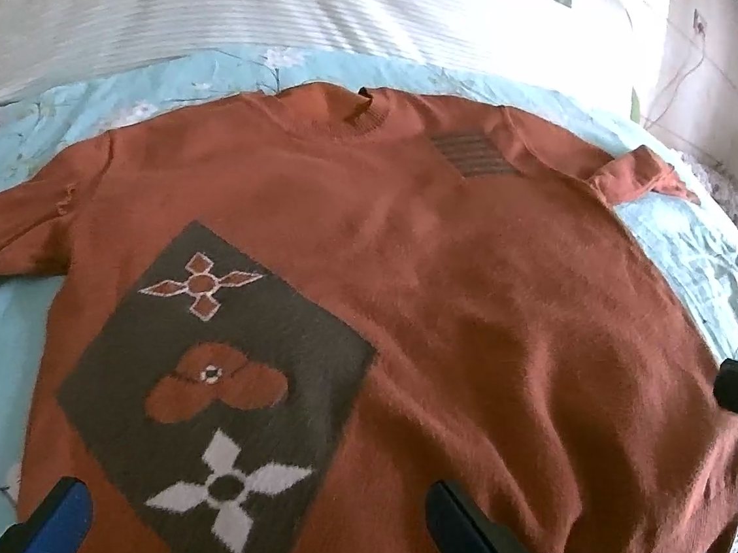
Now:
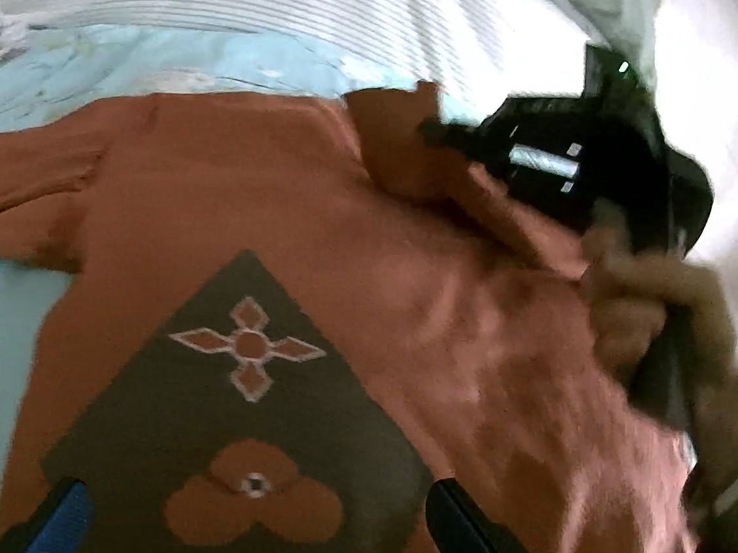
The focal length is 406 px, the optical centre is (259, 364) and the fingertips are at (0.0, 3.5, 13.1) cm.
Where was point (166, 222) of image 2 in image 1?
[129, 219]
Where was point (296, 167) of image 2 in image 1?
[231, 151]
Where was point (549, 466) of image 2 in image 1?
[500, 322]
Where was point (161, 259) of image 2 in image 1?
[128, 245]
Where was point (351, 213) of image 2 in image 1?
[282, 173]
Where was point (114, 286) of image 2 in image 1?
[96, 272]
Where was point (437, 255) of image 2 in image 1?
[367, 185]
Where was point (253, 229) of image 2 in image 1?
[199, 204]
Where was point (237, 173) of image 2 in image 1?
[181, 170]
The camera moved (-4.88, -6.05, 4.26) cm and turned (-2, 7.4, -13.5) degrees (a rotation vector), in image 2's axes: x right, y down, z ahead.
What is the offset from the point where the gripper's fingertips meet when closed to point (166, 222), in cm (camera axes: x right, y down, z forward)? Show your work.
Same point in image 1: (129, 219)
Lens distortion: too large to triangulate
Depth ≈ 21.8 cm
Right of the camera ≈ -5.3 cm
Down from the camera ≈ -8.2 cm
Offset = (right, down, depth) − fingertips = (-5.3, -8.2, 21.8) − (0.0, 3.5, 13.1) = (-5.3, -11.7, 8.7) cm
Is that point where the fingertips would close? no
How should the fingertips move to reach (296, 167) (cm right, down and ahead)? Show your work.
Same point in image 1: (231, 151)
Lens distortion: large, but it mostly cancels out here
Corrected for the turn = (231, 151) rotated by (2, -7.4, 13.5) degrees = (231, 124)
Shift in x = 231 − 296 = -65 px
Pixels from centre = 231 − 259 = -28 px
Depth = (focal length × move right − pixels from centre × move ahead) ÷ shift = (406 × (-4.88) − (-28) × 4.26) ÷ (-65) = (-1981.28 − (-119.28)) ÷ (-65) = -1862 ÷ (-65) = 28.6 cm
Right of the camera ≈ 2.9 cm
Down from the camera ≈ -15.3 cm
Offset = (right, down, depth) − fingertips = (2.9, -15.3, 28.6) − (0.0, 3.5, 13.1) = (2.9, -18.8, 15.5) cm
Is that point where the fingertips would close? no
